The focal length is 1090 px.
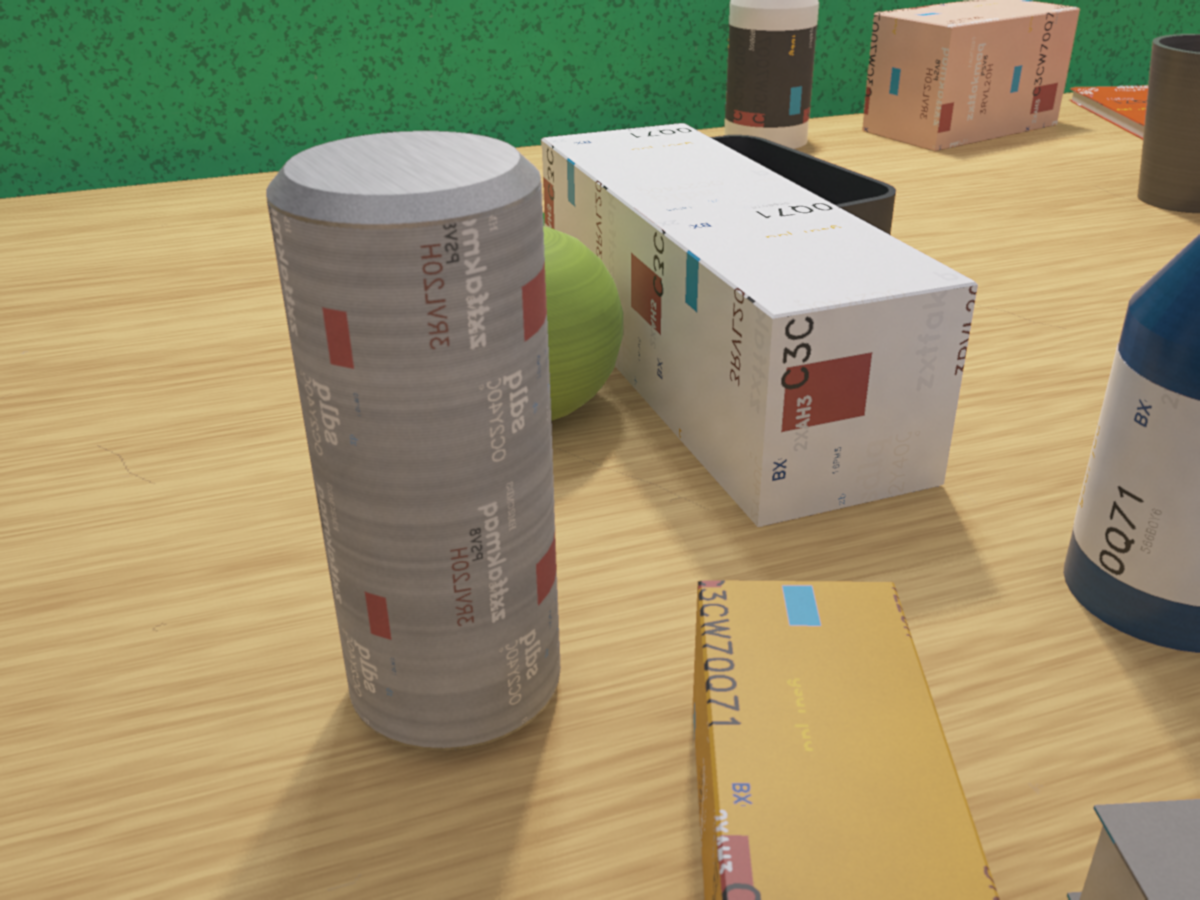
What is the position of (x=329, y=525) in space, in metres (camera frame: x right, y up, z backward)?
(-0.058, -0.016, -0.234)

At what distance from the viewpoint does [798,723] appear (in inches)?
8.29

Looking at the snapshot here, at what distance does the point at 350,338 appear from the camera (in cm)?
20.3

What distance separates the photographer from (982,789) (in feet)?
0.809

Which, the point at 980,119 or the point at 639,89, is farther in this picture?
the point at 639,89

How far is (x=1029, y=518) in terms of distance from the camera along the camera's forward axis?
1.119 feet

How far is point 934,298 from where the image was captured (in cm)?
31.9

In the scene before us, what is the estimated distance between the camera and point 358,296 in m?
0.198

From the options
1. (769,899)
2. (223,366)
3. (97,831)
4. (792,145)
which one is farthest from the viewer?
(792,145)

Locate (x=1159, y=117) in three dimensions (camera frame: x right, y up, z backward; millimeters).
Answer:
(301, 179, -588)

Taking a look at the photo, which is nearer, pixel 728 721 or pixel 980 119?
pixel 728 721

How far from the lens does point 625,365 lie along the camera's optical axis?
42.6cm

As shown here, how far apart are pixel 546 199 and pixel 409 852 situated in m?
0.320

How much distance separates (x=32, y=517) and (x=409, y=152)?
211 millimetres

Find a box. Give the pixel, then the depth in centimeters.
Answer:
(967, 71), 70.0 centimeters

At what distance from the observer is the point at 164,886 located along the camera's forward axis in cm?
22.7

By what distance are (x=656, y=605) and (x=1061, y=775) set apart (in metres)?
0.110

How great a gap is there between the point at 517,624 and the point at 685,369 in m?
0.149
